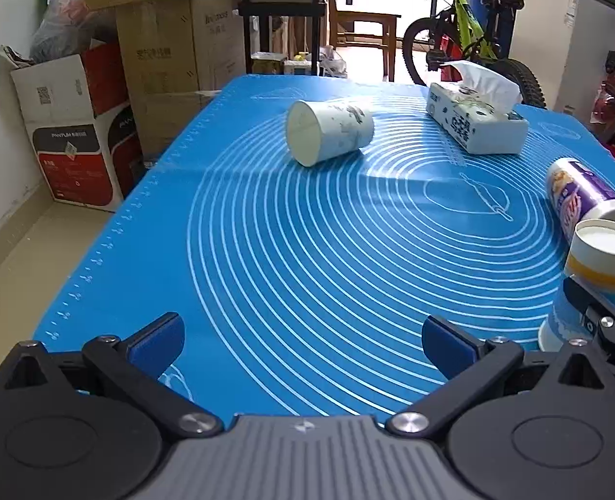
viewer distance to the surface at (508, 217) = 0.311 m
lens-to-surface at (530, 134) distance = 0.455 m
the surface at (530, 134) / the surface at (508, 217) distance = 0.248 m
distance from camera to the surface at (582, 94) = 1.037 m
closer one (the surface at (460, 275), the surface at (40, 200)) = The surface at (460, 275)
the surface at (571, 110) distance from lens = 1.104 m
